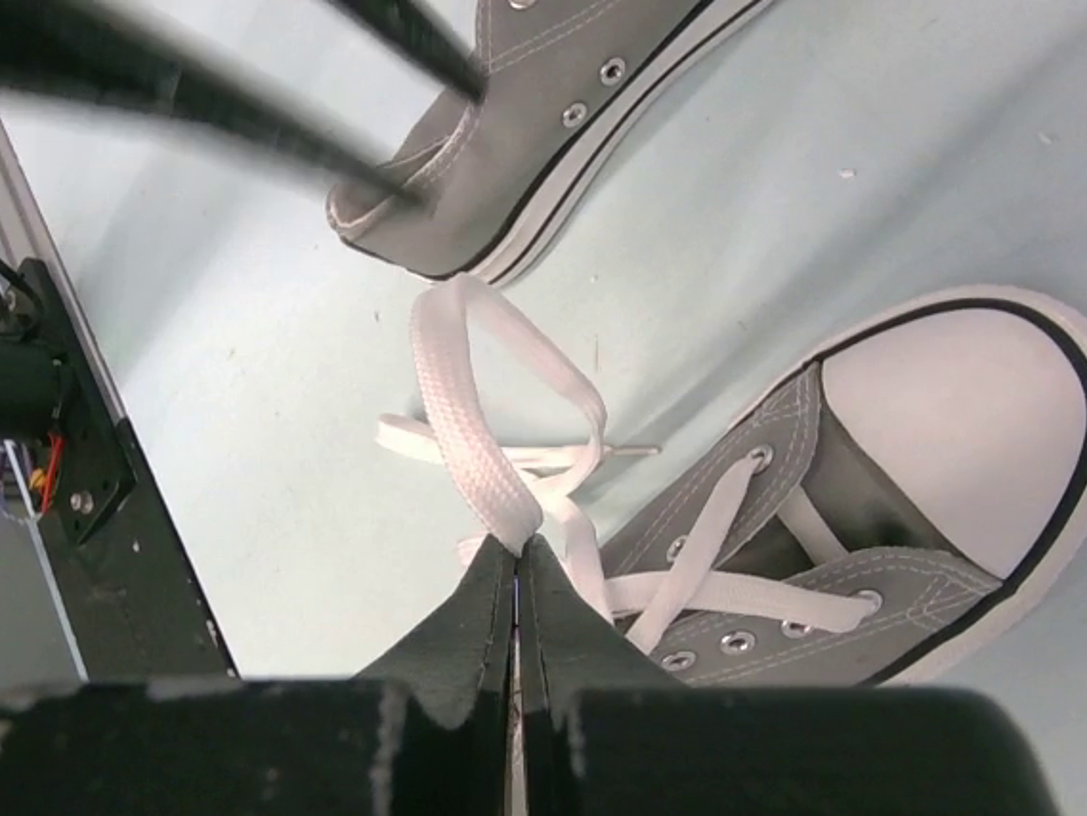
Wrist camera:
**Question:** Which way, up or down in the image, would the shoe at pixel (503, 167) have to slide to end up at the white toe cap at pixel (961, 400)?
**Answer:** Down

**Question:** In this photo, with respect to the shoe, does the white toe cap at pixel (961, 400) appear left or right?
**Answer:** Right

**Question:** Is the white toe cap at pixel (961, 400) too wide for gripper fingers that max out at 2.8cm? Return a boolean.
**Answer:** True

